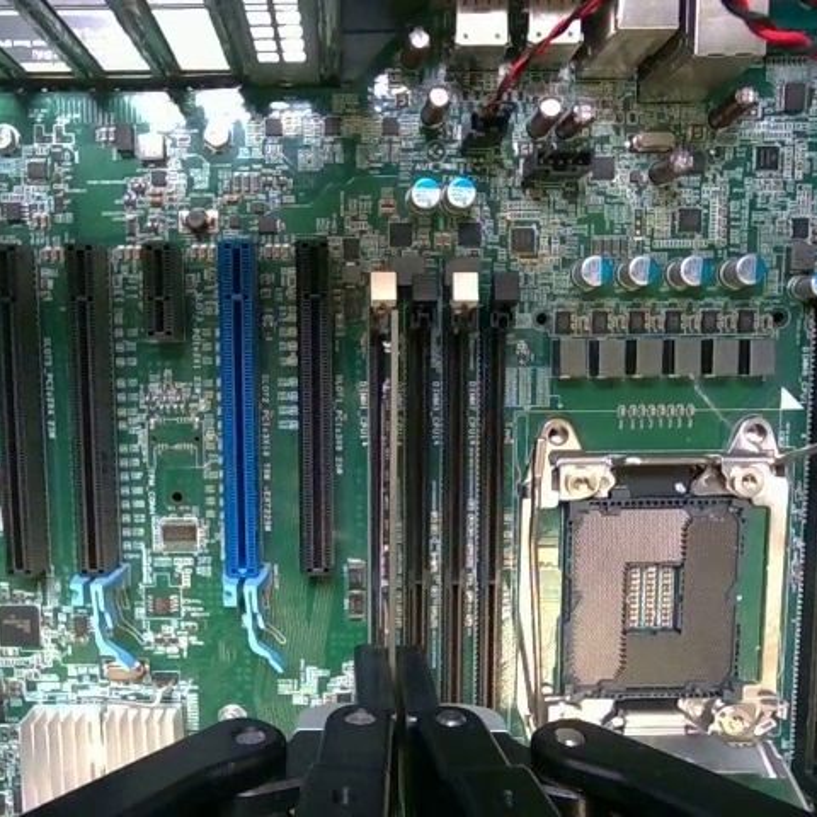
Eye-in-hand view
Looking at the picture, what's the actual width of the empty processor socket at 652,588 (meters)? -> approx. 0.049 m
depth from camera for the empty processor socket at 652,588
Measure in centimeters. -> approx. 19.2 cm
